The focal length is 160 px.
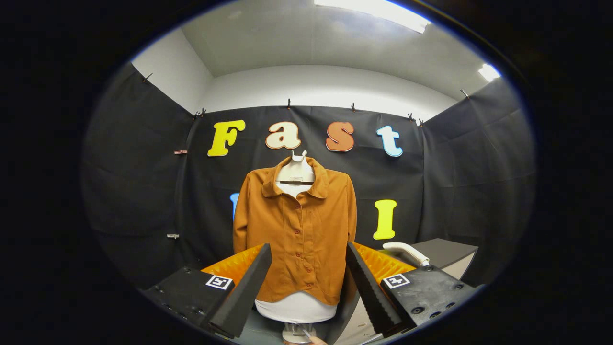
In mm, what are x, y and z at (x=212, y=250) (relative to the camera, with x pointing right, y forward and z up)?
(-662, 804, -557)

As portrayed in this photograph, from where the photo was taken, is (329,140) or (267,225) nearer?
(267,225)

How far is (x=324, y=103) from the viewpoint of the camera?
1.149m

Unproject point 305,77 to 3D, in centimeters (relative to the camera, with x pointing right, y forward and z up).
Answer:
(-5.8, 169.9, 157.1)

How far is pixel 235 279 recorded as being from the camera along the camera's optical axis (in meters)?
0.078

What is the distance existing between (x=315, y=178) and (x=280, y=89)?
1.727 m

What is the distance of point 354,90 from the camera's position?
1646 millimetres

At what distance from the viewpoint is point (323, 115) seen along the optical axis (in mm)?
1071

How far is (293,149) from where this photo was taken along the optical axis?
99.8 cm

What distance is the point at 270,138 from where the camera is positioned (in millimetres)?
1008

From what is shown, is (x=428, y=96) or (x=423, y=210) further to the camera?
(x=428, y=96)

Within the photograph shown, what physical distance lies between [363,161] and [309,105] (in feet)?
2.136

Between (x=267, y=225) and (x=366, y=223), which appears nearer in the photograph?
(x=267, y=225)

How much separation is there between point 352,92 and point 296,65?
3.523 ft

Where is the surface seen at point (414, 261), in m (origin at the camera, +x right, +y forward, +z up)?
(0.375, 0.394, -0.340)

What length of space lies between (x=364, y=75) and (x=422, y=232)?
2.391 meters

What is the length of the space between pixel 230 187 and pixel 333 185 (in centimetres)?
69.6

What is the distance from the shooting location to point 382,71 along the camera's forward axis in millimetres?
1762

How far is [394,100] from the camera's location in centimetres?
163.4

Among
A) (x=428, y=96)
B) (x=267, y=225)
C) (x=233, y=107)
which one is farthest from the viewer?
(x=428, y=96)

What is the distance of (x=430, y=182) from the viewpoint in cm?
94.4

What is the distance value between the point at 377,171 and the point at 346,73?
1.888 metres

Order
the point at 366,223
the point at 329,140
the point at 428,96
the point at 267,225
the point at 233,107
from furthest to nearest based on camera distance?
the point at 428,96 → the point at 233,107 → the point at 329,140 → the point at 366,223 → the point at 267,225
